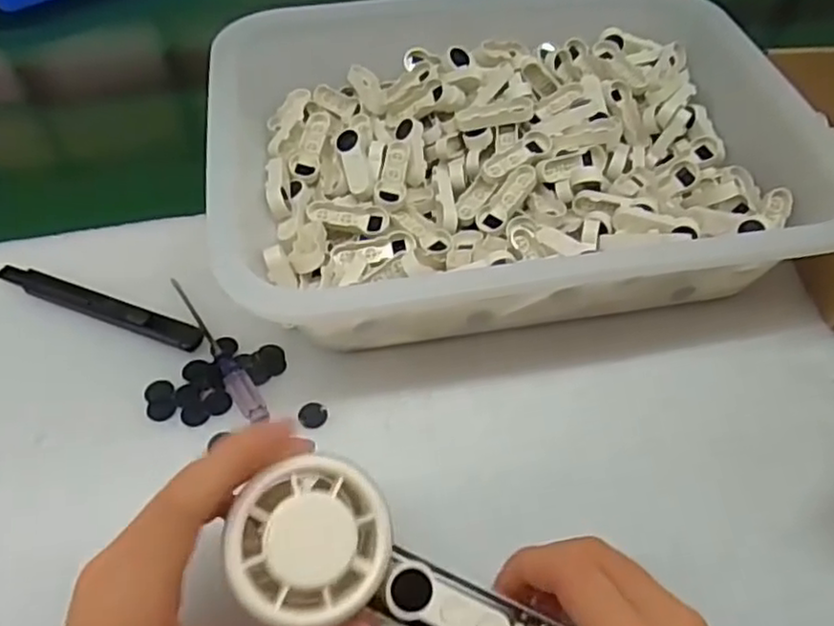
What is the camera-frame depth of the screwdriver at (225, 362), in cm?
38.9
